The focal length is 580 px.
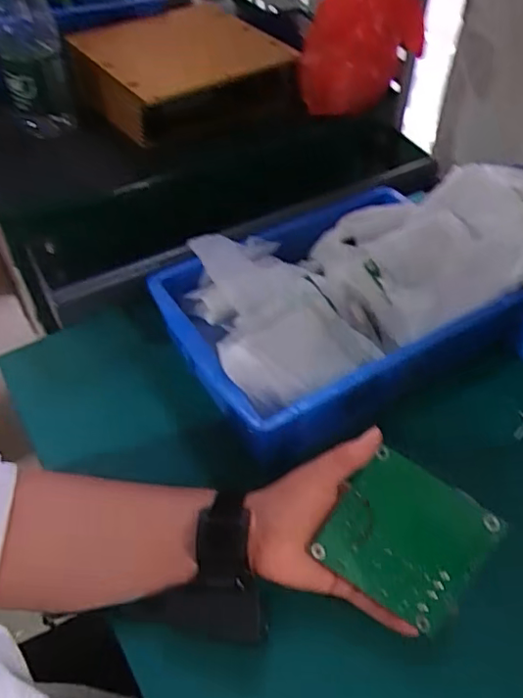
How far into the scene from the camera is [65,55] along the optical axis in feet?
1.881

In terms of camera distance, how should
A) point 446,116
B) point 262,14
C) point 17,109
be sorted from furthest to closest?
point 262,14 → point 446,116 → point 17,109

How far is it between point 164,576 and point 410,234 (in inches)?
13.10

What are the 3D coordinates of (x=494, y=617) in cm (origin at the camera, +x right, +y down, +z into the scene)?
(16.4, 19.0, 40.3)

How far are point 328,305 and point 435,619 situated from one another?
233 mm

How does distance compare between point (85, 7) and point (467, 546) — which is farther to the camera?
point (85, 7)

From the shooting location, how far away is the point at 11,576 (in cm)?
39.5

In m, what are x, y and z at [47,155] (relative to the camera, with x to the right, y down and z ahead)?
(-0.237, -0.215, 0.643)

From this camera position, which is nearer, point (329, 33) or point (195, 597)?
point (195, 597)

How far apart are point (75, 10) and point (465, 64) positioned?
0.450 metres

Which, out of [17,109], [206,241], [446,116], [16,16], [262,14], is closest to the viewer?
[206,241]

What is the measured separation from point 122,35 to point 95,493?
496 mm

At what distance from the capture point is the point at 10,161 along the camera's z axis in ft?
2.179

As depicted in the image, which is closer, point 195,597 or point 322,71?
point 195,597

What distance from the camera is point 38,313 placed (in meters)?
0.586

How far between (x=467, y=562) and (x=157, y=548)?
0.677 ft

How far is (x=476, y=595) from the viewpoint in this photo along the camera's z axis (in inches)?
15.92

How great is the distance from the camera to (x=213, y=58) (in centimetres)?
62.8

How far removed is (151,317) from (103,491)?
22.4cm

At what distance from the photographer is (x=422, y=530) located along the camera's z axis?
1.208 ft

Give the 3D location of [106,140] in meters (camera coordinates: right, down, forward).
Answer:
(-0.172, -0.231, 0.643)

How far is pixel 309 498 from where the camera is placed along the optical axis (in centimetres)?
38.1

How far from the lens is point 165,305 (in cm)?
49.3
